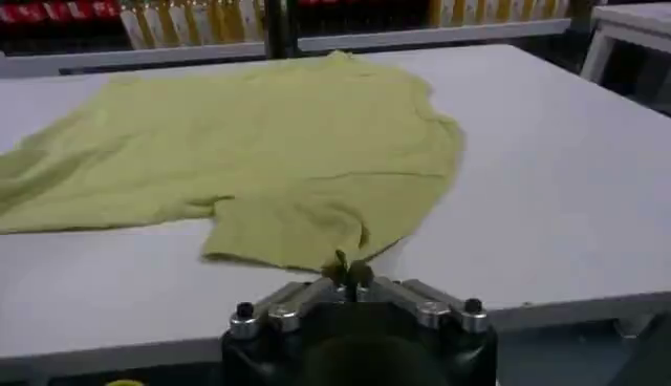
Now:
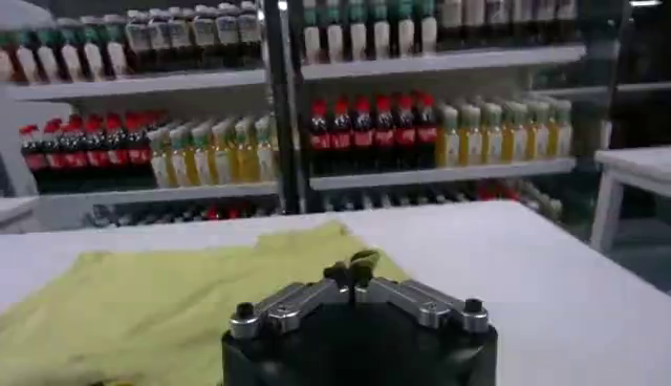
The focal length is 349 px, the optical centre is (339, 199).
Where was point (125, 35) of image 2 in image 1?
out of view
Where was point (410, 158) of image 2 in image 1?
[403, 16]
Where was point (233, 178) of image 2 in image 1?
[214, 38]
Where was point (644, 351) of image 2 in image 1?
[606, 141]
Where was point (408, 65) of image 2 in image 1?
out of view
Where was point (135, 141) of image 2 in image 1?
out of view
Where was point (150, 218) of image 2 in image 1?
hidden
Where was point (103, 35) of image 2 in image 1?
out of view
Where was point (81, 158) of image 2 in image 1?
[37, 11]
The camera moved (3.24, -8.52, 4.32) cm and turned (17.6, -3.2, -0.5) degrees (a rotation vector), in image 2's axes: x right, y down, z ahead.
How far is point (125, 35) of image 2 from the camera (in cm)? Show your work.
Match in image 1: out of view, so can't triangulate
Depth ≈ 109.7 cm
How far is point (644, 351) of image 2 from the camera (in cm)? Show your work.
Match in image 1: (606, 141)
Lens distortion: small
Corrected for the turn = (606, 141) rotated by (-17.6, 3.2, 0.5) degrees = (638, 251)
Disparity in y = 251 - 351 = -100 px
Pixels from centre = 251 - 199 = 52 px
Depth = (focal length · move down - pixels from centre · move ahead) / disparity = (349 · (-8.52) - 52 · 4.32) / (-100) = (-2973.48 - 224.64) / (-100) = -3198.12 / (-100) = 32.0 cm
